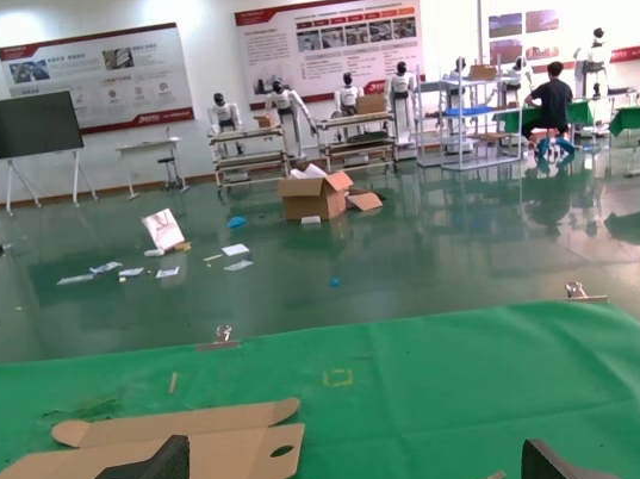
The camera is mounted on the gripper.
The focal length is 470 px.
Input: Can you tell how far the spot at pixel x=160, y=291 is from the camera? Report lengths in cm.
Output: 332.4cm
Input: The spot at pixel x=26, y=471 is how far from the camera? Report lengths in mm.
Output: 493mm
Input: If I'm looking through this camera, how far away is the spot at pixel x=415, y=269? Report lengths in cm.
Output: 324.3cm
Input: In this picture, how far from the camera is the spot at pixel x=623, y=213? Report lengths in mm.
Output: 3978mm
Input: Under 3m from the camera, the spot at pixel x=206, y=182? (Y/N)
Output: N
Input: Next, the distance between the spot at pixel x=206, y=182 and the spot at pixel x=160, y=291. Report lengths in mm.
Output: 4238mm
